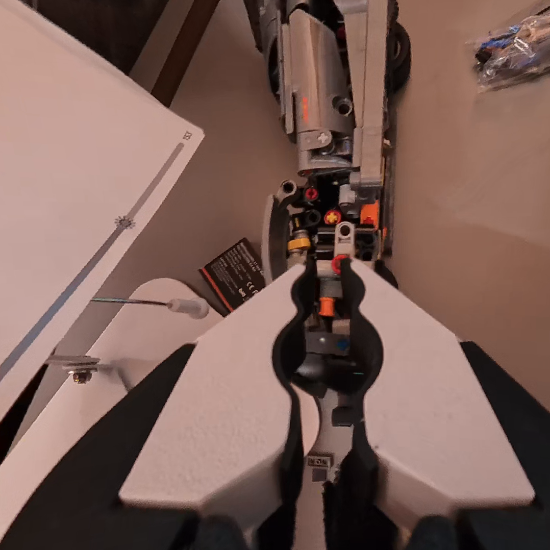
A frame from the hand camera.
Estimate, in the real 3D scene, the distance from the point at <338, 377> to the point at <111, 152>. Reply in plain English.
Straight line: 11.8 cm.

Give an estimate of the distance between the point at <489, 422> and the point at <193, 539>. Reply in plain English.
It's about 5.3 cm.

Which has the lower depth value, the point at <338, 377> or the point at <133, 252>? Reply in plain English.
Should be the point at <338, 377>.

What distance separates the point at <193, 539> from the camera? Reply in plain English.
Close to 5.9 cm.

